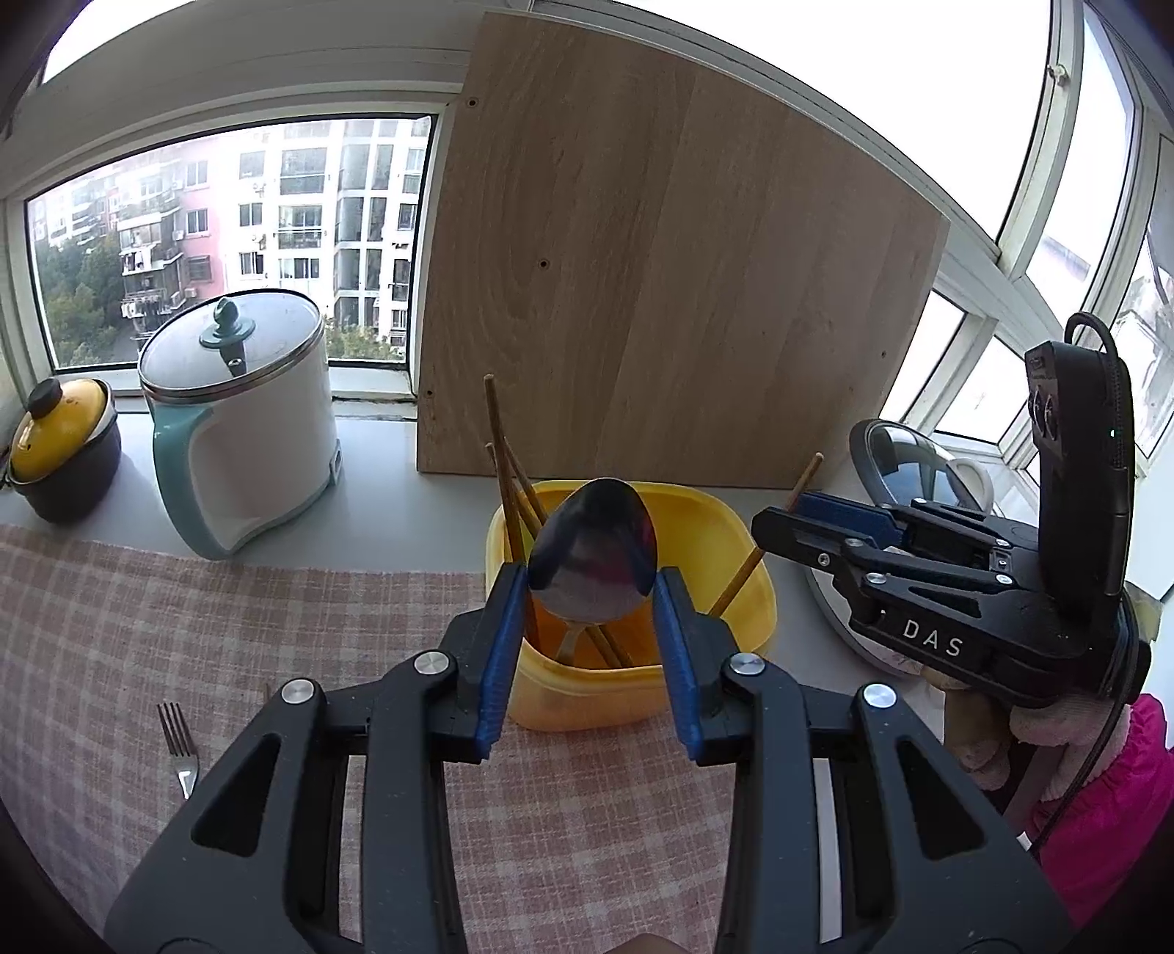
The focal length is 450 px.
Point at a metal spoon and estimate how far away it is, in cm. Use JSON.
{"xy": [593, 558], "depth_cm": 10.9}
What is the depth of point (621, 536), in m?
0.108
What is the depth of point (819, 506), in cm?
18.5
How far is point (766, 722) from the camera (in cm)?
6.2
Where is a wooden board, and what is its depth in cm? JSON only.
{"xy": [687, 282], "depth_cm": 36.2}
